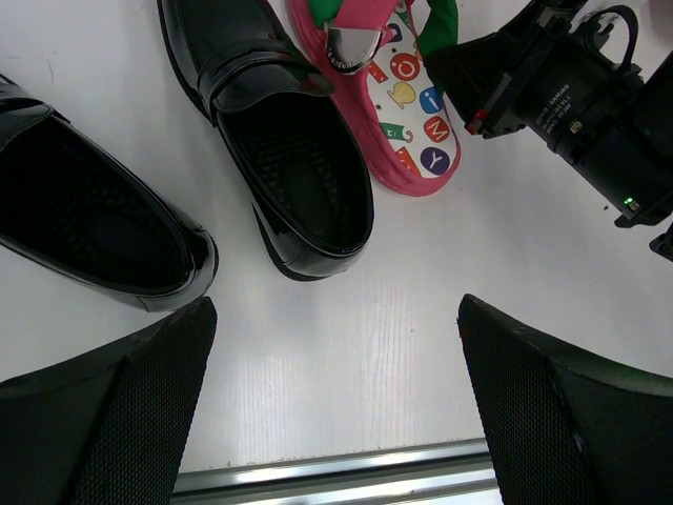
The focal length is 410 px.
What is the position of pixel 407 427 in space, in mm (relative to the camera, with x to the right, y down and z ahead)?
(59, 150, 358)

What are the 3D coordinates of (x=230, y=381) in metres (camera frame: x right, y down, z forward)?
(-0.086, 0.099, 0.322)

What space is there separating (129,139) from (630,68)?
1.125ft

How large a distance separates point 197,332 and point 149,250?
17.9 cm

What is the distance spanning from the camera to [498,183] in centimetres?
40.3

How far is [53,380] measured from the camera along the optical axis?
0.075 metres

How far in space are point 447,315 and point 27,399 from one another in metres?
0.349

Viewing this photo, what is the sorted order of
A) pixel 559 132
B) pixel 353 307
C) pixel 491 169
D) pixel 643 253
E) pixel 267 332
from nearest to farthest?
pixel 559 132 < pixel 267 332 < pixel 353 307 < pixel 491 169 < pixel 643 253

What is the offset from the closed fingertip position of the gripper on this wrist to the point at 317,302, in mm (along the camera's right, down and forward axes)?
(-18, 21, 196)

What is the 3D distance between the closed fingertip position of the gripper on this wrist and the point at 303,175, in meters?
0.185

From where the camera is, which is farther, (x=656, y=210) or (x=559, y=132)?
(x=559, y=132)

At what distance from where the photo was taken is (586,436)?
0.072 meters

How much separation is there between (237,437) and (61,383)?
27.6 cm

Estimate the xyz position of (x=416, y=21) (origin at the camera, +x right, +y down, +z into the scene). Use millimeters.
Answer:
(74, -226, 394)

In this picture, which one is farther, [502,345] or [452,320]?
[452,320]

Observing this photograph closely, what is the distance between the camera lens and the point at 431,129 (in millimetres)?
345

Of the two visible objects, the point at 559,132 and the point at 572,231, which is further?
the point at 572,231

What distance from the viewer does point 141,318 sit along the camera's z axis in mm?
307

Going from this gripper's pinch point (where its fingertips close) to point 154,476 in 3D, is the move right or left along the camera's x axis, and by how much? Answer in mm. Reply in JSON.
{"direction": "left", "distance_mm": 44}

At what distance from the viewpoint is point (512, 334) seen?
4.05 inches

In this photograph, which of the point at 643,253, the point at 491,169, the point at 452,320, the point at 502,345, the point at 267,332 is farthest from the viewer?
the point at 643,253

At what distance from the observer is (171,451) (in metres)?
0.110

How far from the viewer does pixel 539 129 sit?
27.5cm

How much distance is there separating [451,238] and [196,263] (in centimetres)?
24.1

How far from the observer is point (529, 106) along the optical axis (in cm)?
27.2

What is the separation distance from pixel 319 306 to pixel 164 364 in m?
0.242

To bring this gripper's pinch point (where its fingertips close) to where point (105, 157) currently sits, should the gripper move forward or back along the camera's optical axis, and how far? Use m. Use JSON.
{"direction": "forward", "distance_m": 0.088}
